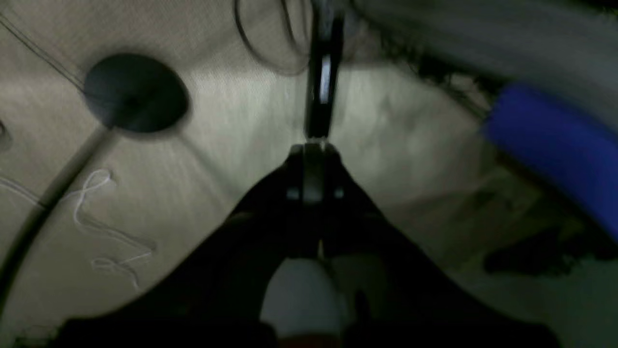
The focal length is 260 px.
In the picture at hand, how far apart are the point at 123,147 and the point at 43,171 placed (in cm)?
6.8

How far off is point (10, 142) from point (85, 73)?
0.084m

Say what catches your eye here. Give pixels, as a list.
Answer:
- dark disc [135, 92]

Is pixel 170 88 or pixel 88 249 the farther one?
pixel 88 249

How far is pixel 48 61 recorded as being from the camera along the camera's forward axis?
0.165 m

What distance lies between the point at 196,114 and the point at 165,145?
39mm

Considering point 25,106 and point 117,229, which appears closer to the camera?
point 25,106

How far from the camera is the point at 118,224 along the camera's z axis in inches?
9.95

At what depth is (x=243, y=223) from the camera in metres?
0.076

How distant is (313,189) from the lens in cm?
9.5

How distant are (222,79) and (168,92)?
0.134 ft

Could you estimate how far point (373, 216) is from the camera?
8.0 cm

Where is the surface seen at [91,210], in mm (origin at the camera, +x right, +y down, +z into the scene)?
(-203, 31, 236)

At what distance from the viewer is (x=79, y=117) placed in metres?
0.189

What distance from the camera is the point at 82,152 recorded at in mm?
204

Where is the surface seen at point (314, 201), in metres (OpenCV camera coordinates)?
(0.000, 0.009, 0.095)

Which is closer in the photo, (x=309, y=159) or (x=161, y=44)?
(x=309, y=159)

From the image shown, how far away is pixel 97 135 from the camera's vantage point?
0.651 ft
